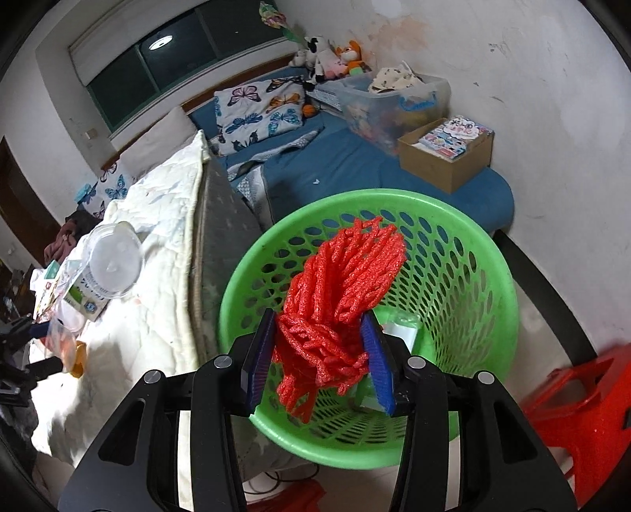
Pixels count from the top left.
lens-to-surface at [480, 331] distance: 18.2 cm.
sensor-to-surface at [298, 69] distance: 129.1 cm.
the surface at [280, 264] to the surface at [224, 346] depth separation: 9.2 cm.
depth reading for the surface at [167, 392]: 6.2 cm.
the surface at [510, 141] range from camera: 49.4 cm.
